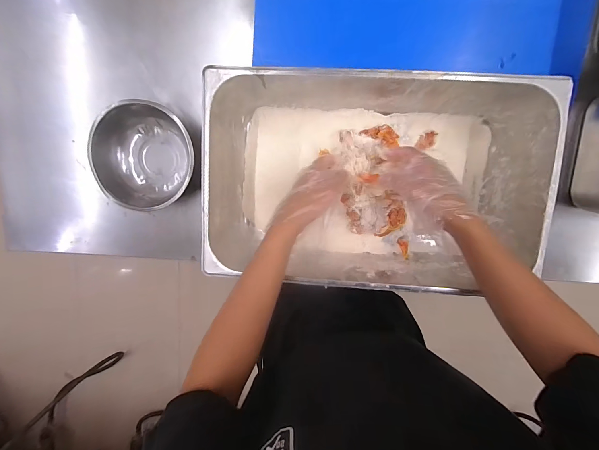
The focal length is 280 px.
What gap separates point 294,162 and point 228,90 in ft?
0.544

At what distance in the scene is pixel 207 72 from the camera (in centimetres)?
40.5

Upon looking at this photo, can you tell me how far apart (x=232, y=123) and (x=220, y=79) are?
90mm

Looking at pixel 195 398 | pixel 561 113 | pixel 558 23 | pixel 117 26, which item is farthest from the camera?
pixel 117 26

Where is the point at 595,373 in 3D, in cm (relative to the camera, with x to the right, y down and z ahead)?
(29.6, 14.8, 27.3)

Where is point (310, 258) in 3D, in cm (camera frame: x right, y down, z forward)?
(2.3, 6.2, 52.0)

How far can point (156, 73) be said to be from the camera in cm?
56.8

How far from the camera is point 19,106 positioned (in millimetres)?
624

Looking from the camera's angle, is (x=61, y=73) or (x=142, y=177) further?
(x=61, y=73)

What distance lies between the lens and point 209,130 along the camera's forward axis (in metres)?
0.425

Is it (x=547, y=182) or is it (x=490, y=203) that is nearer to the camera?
(x=547, y=182)

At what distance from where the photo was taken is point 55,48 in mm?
645

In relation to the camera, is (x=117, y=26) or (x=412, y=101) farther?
(x=117, y=26)

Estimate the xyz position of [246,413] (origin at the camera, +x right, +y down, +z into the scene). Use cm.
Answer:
(-6.3, 22.8, 33.9)

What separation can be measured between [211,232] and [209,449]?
0.277 metres

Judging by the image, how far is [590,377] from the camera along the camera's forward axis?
27.2 cm

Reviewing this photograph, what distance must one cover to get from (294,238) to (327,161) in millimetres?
149

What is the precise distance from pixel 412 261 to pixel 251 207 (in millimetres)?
340

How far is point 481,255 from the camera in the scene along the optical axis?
0.366m

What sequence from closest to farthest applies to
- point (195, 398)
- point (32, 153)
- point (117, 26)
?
point (195, 398)
point (117, 26)
point (32, 153)

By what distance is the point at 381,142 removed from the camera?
19.63 inches

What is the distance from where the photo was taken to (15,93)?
2.025 feet

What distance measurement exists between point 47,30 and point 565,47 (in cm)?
106.3
